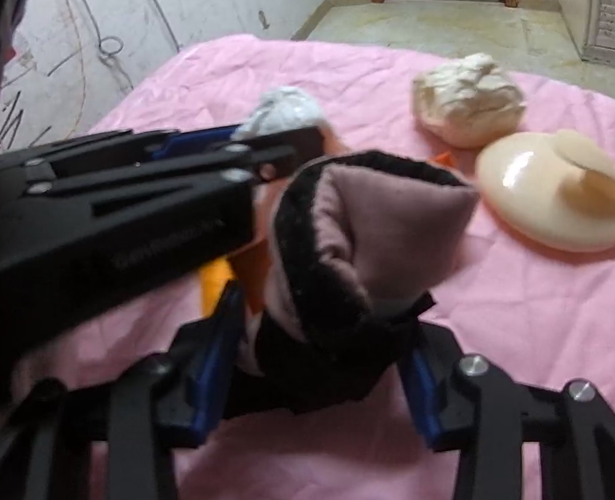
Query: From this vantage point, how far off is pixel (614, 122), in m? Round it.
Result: 0.15 metres.
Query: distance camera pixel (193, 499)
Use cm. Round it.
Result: 11 centimetres.
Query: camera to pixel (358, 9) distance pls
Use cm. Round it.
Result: 196 centimetres.
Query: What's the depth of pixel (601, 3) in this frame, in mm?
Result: 965 millimetres.
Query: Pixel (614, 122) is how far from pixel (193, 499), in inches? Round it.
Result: 10 inches.
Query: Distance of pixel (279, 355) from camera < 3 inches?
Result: No.
